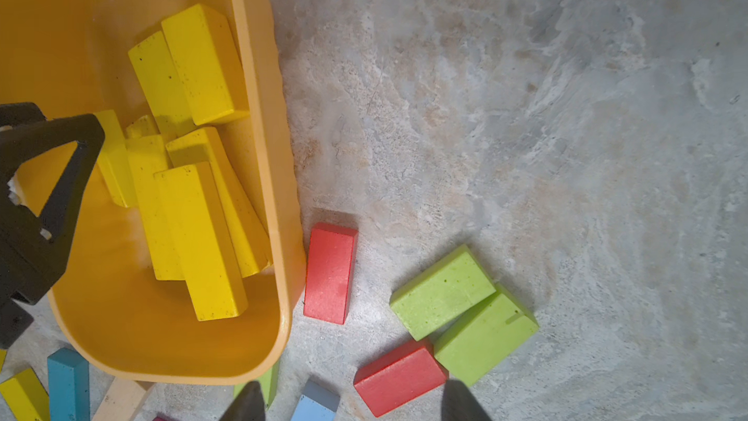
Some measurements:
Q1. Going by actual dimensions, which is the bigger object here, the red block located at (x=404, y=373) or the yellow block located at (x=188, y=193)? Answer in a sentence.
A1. The yellow block is bigger.

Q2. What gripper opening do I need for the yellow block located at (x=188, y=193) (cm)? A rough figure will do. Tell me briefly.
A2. Maybe 3 centimeters.

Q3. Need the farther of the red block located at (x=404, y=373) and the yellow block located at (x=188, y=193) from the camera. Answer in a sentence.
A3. The red block is the more distant one.

